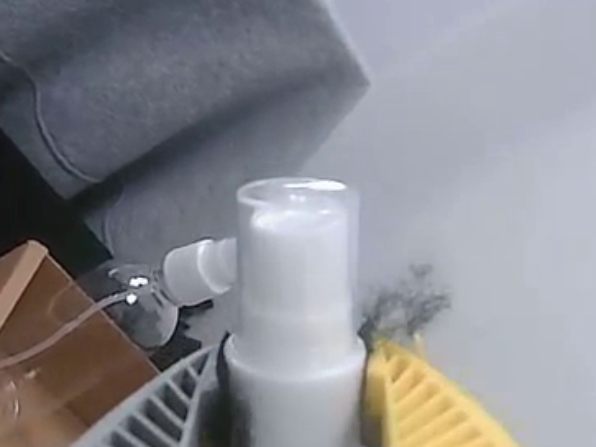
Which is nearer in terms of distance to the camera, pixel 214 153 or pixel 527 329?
pixel 214 153

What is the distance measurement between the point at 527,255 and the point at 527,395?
8.32 inches

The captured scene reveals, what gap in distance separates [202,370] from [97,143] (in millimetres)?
483

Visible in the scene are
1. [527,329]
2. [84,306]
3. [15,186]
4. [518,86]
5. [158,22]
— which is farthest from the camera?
[518,86]

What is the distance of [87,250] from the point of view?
473mm

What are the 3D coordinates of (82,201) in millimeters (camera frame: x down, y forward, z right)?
(-18, 618, -174)

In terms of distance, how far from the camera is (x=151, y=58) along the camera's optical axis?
572 mm

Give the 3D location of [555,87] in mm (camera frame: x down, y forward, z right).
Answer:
(-215, 1177, 409)

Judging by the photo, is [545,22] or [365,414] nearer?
[365,414]

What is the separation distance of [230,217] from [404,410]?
19.76 inches

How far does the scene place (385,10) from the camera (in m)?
1.251

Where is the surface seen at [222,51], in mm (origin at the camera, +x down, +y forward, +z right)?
(-132, 584, -58)

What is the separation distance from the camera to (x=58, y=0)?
1.770 ft

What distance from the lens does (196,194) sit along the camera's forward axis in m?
0.614

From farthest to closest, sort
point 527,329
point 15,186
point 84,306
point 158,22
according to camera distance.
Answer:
point 527,329
point 158,22
point 15,186
point 84,306

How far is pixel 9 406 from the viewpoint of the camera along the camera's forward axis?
0.320 meters

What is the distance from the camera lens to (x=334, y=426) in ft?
0.394

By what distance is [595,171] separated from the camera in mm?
1080

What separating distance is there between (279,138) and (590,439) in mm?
569

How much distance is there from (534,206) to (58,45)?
30.34 inches

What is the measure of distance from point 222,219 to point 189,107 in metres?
0.091

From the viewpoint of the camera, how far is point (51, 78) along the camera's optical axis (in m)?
0.570

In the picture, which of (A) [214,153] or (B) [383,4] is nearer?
(A) [214,153]
